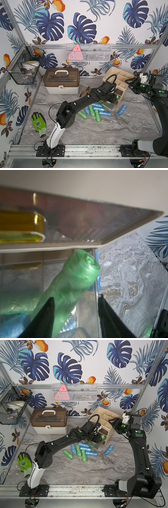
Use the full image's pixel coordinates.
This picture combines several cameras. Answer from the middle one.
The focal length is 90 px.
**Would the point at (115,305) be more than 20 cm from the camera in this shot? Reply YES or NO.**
YES

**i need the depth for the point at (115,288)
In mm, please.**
Estimated at 306 mm.

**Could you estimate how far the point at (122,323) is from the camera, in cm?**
It's roughly 7 cm from the lens.

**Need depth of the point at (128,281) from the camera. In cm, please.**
Its depth is about 33 cm.

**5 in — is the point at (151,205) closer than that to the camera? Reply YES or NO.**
YES

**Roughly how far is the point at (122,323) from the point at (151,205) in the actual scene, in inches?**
roughly 3 in

